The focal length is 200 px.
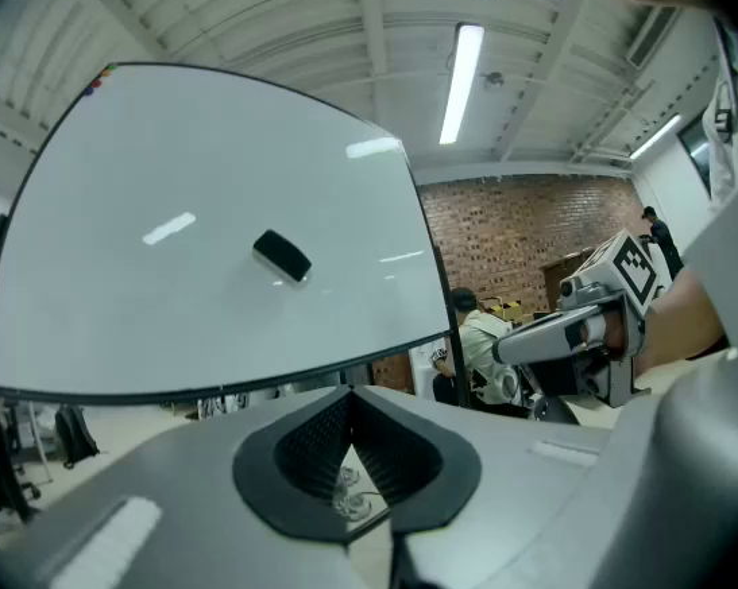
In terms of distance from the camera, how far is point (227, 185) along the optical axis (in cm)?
35.9

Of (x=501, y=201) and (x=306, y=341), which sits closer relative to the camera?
(x=306, y=341)

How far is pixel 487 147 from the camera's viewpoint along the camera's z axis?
112.54 inches

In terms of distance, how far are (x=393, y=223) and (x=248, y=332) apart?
53.7cm

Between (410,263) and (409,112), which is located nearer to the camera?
(410,263)

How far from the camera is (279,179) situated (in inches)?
17.44

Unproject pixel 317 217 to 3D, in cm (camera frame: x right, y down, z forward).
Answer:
(-12.8, -19.5, 48.4)

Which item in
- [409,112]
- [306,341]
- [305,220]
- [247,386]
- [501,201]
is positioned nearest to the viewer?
[247,386]

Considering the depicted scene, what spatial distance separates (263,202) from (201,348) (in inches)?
13.17

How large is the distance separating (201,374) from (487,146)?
441.5 centimetres

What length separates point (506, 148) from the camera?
8.805ft

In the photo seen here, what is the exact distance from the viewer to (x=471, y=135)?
264.2 centimetres

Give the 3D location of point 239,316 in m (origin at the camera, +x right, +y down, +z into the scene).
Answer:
(-0.233, 0.040, 0.325)

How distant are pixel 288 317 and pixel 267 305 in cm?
4.6

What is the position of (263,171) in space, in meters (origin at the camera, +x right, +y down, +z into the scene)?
(-0.257, -0.306, 0.419)

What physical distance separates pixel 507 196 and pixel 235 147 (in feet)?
12.38

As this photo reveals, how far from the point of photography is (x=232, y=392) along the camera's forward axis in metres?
0.29

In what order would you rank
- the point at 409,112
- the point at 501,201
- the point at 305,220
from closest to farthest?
the point at 305,220
the point at 409,112
the point at 501,201

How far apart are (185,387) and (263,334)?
0.539 feet

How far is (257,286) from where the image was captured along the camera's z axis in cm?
35.8

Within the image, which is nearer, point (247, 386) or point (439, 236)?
point (247, 386)

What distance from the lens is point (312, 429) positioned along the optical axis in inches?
2.88

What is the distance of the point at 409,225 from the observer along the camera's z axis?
2.319ft
